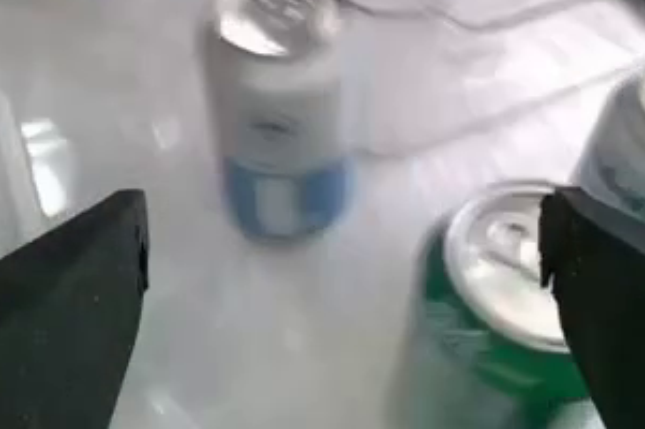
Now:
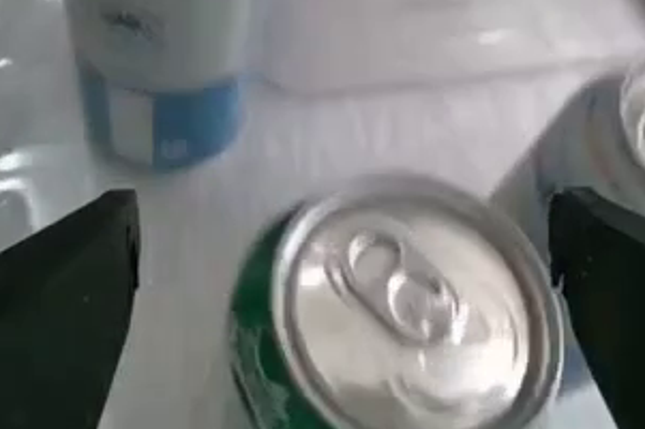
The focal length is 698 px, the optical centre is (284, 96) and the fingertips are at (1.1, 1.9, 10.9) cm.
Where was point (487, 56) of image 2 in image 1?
[528, 90]
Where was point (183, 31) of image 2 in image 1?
[310, 127]
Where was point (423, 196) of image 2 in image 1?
[532, 192]
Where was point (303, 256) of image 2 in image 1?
[468, 249]
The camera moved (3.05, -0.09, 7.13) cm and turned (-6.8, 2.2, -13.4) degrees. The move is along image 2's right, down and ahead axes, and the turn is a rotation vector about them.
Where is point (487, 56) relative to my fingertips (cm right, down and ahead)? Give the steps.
In image 1: (528, 90)
Lens distortion: small
Without the rotation = (528, 90) rotated by (6.8, -2.2, 13.4) degrees = (504, 61)
Shift in x = 504 − 487 = 17 px
Pixels from centre = 504 − 284 = 220 px
Depth = (focal length × move right − pixels from centre × move ahead) ÷ shift = (698 × 3.05 − 220 × 7.13) ÷ 17 = (2128.9 − 1568.6) ÷ 17 = 560.3 ÷ 17 = 33.0 cm
Right of the camera = (x − centre x) × depth ÷ focal length = (487 − 284) × 33.0 ÷ 698 = 9.6 cm
Down from the camera = (y − centre y) × depth ÷ focal length = (56 − 96) × 33.0 ÷ 698 = -1.9 cm
From the fingertips = (right, down, depth) − fingertips = (9.6, -1.9, 33.0) − (1.1, 1.9, 10.9) = (8.5, -3.8, 22.1) cm
Would closing now pinch that exact spot? no
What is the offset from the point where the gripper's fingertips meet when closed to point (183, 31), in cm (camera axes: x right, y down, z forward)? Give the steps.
In image 1: (310, 127)
Lens distortion: small
Without the rotation = (310, 127) rotated by (6.8, -2.2, 13.4) degrees = (285, 47)
Shift in x = 285 − 183 = 102 px
Pixels from centre = 285 − 284 = 1 px
Depth = (focal length × move right − pixels from centre × move ahead) ÷ shift = (698 × 3.05 − 1 × 7.13) ÷ 102 = (2128.9 − 7.13) ÷ 102 = 2121.77 ÷ 102 = 20.8 cm
Right of the camera = (x − centre x) × depth ÷ focal length = (183 − 284) × 20.8 ÷ 698 = -3.0 cm
Down from the camera = (y − centre y) × depth ÷ focal length = (31 − 96) × 20.8 ÷ 698 = -1.9 cm
From the fingertips = (right, down, depth) − fingertips = (-3.0, -1.9, 20.8) − (1.1, 1.9, 10.9) = (-4.1, -3.8, 9.9) cm
Would closing now pinch that exact spot? no
